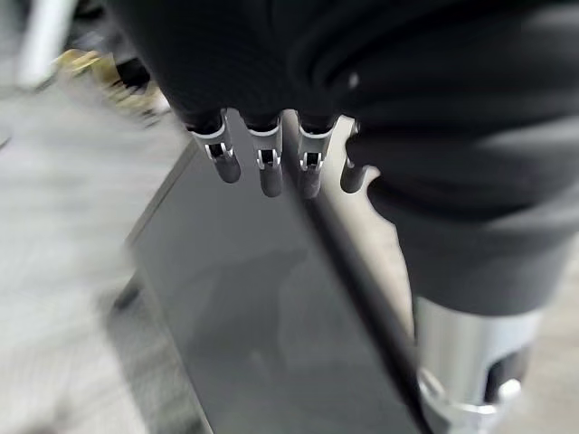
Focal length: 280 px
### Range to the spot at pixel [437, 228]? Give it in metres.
About 0.069 meters.

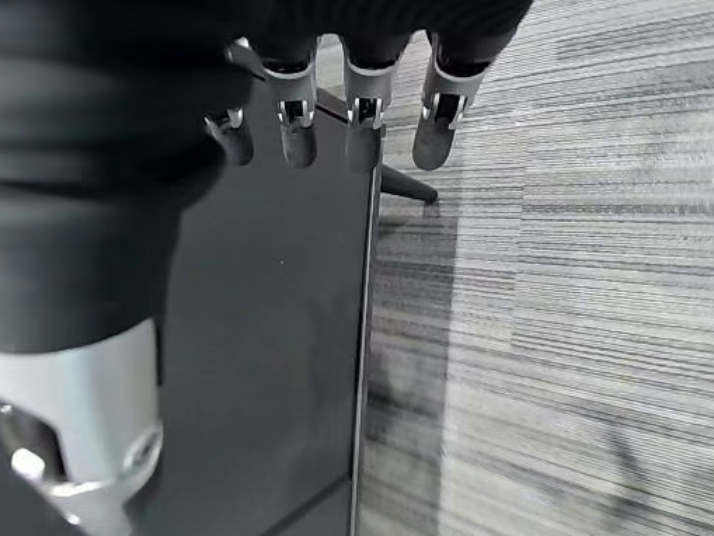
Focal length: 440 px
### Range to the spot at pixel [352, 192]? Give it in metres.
About 0.432 meters.

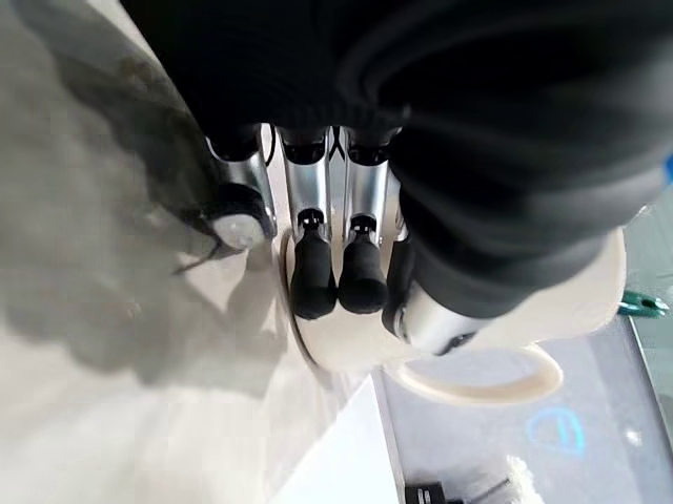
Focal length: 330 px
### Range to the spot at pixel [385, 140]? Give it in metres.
About 0.113 meters.

